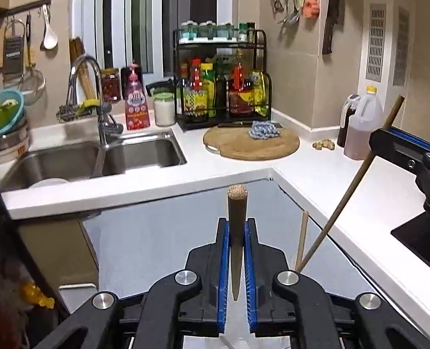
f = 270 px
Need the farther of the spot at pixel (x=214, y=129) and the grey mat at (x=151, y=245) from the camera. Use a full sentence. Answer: From the camera's viewpoint, the farther of the spot at pixel (x=214, y=129) and the grey mat at (x=151, y=245) is the spot at pixel (x=214, y=129).
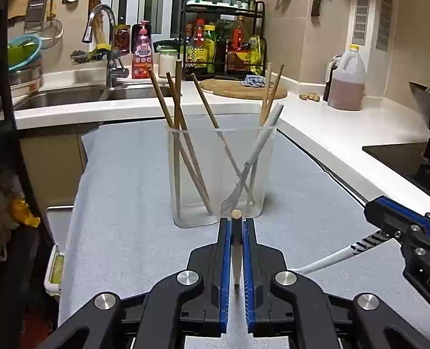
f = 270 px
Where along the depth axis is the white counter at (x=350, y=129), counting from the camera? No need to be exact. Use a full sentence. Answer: The white counter at (x=350, y=129) is at a depth of 68 cm.
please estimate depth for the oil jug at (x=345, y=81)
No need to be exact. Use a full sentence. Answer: In camera coordinates, the oil jug at (x=345, y=81) has a depth of 82 cm.
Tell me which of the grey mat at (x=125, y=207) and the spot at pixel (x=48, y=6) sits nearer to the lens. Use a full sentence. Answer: Weighing the grey mat at (x=125, y=207) against the spot at pixel (x=48, y=6) for camera distance, the nearer is the grey mat at (x=125, y=207).
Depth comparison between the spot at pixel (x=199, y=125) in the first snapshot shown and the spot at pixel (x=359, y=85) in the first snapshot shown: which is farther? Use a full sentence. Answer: Of the spot at pixel (x=199, y=125) in the first snapshot shown and the spot at pixel (x=359, y=85) in the first snapshot shown, the one sitting further away is the spot at pixel (x=199, y=125) in the first snapshot shown.
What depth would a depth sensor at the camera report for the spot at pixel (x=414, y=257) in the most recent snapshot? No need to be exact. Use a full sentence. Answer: The scene depth at the spot at pixel (x=414, y=257) in the most recent snapshot is 11 cm.
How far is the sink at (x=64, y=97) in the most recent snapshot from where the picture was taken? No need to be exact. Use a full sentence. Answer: Seen from the camera, the sink at (x=64, y=97) in the most recent snapshot lies at a depth of 105 cm.
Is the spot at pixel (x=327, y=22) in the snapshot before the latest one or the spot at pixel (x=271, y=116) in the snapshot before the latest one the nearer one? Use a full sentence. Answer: Between the spot at pixel (x=271, y=116) in the snapshot before the latest one and the spot at pixel (x=327, y=22) in the snapshot before the latest one, the nearer to the camera turns out to be the spot at pixel (x=327, y=22) in the snapshot before the latest one.
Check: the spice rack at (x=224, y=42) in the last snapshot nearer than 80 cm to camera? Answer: no
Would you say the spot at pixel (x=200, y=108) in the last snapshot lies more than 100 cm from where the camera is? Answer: no
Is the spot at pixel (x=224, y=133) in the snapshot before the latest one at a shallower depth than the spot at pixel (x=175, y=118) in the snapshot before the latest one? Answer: yes
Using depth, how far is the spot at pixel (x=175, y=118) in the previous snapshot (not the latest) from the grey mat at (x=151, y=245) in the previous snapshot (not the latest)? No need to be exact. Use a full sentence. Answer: distance from the spot at pixel (x=175, y=118) in the previous snapshot (not the latest) to the grey mat at (x=151, y=245) in the previous snapshot (not the latest) is roughly 71 cm
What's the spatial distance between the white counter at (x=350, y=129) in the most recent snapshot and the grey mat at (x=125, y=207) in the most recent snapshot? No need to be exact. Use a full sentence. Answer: The 3D distance between the white counter at (x=350, y=129) in the most recent snapshot and the grey mat at (x=125, y=207) in the most recent snapshot comes to 62 cm.
